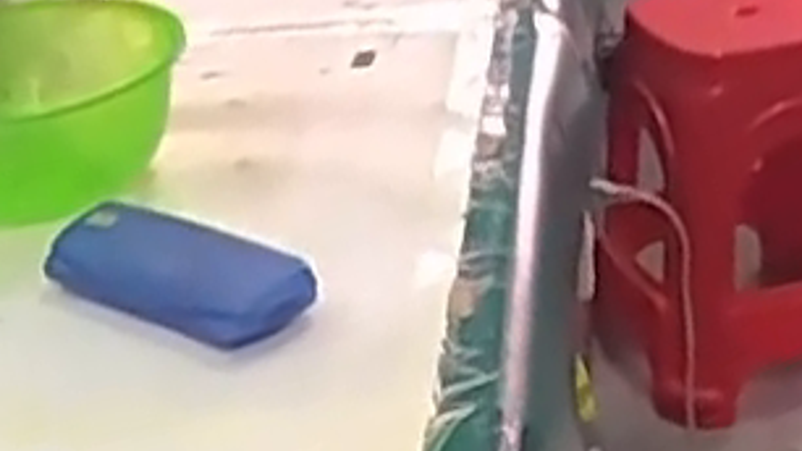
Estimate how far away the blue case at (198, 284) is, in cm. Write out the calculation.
Edge pixels: (59, 232), (302, 315)
Real size: about 12.5 cm
Apparent size = sqrt((302 - 59)^2 + (315 - 232)^2) = 257 px
Focal length: about 1630 px
Depth = focal length * real size / apparent size = 1630 * 12.5 / 257 = 79.3 cm
